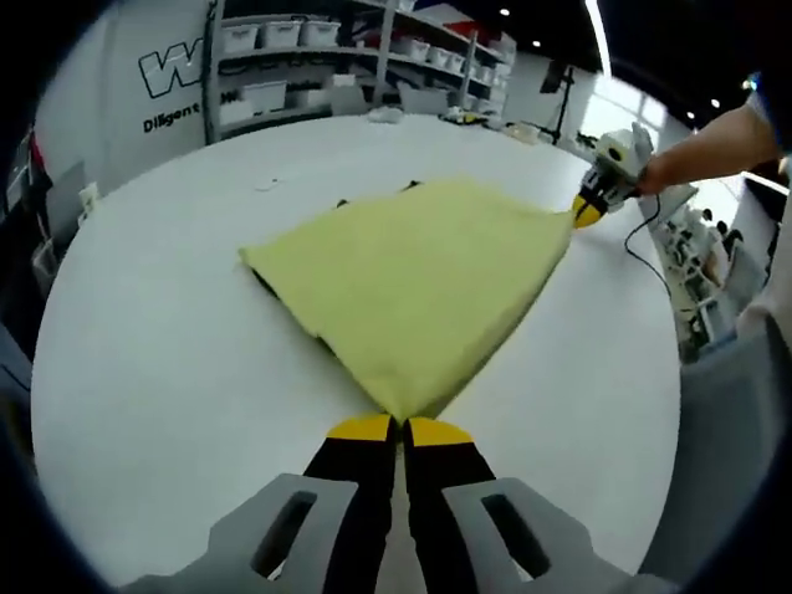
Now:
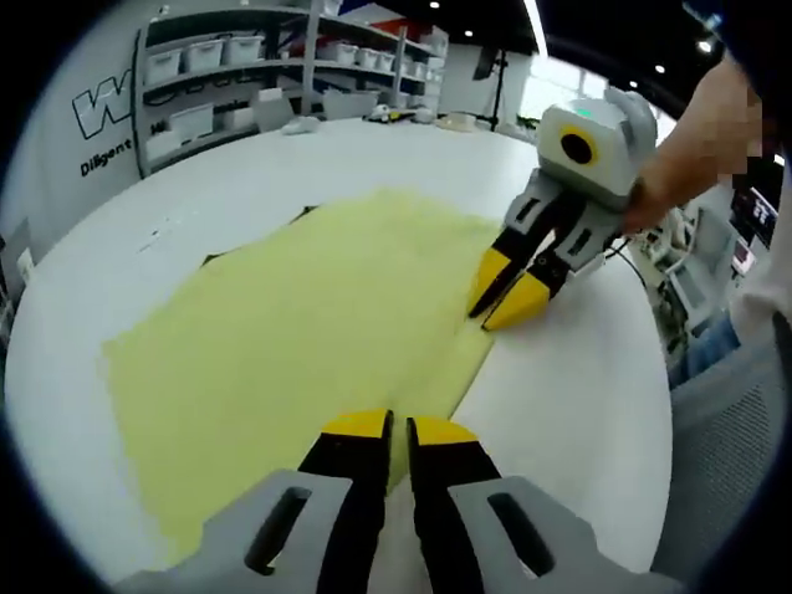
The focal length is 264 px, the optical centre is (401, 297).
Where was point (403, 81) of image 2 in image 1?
[471, 83]
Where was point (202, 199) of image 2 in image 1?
[313, 161]
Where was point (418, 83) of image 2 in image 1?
[485, 88]
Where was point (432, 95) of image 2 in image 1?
[497, 100]
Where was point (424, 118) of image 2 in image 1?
[495, 125]
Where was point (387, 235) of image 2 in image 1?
[487, 215]
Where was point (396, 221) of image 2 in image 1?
[491, 207]
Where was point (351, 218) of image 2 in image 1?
[458, 198]
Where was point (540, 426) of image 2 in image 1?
[589, 346]
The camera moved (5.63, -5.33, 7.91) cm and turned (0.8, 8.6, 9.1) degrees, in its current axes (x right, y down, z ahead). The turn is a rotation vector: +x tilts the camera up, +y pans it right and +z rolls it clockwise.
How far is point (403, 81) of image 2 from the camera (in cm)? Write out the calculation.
Same point in image 1: (471, 83)
Lens distortion: too large to triangulate
Depth ≈ 318.4 cm
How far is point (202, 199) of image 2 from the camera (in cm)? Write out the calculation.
Same point in image 1: (313, 161)
Lens distortion: too large to triangulate
Depth ≈ 30.0 cm
